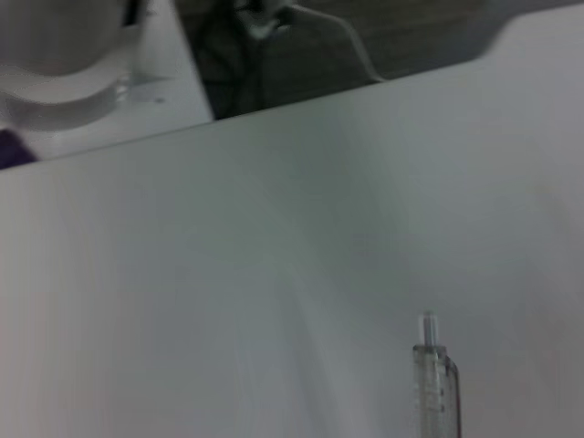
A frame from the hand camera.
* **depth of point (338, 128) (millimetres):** 307
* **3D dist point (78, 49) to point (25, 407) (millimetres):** 496
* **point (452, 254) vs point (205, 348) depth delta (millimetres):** 66
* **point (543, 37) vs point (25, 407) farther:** point (543, 37)
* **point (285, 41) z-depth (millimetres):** 1192
